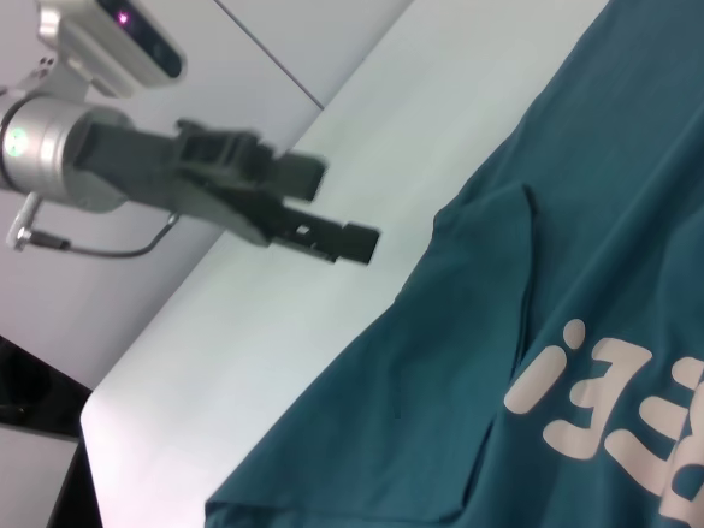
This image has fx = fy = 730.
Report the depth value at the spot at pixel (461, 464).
32.2 cm.
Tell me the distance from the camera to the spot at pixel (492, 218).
41.2 cm.
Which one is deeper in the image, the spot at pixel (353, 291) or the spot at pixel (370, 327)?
The spot at pixel (353, 291).
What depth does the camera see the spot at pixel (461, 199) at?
46.4 cm.
